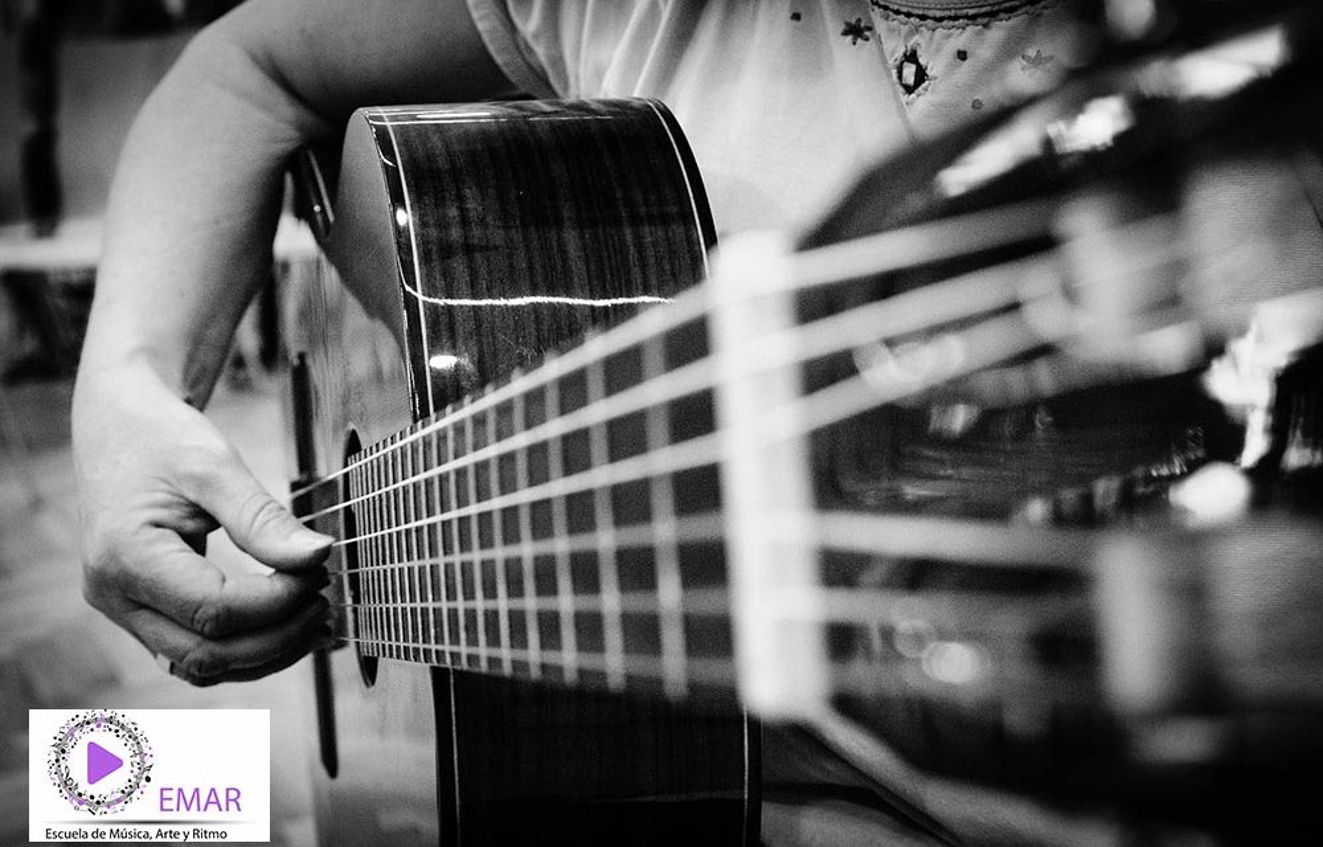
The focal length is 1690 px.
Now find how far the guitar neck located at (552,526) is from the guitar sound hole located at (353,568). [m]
0.193

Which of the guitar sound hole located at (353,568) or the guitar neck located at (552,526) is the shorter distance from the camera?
guitar neck

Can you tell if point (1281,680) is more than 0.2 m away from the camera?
Yes

